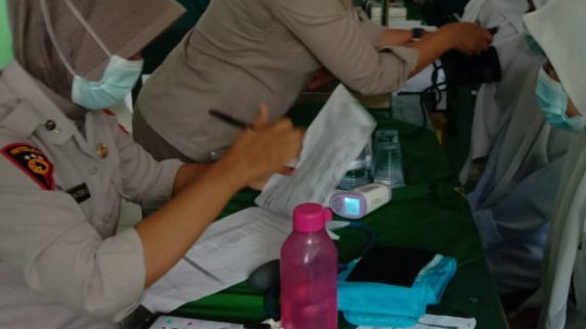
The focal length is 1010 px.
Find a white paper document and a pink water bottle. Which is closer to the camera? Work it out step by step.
White paper document: at (220, 257), depth ≈ 165.3 cm
Pink water bottle: at (309, 280), depth ≈ 145.1 cm
Compare the depths: 145.1 < 165.3
Answer: pink water bottle
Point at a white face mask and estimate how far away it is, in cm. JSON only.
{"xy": [113, 71], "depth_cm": 145.5}
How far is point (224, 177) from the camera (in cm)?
147.0
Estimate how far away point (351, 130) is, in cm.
182.6
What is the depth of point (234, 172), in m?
1.485
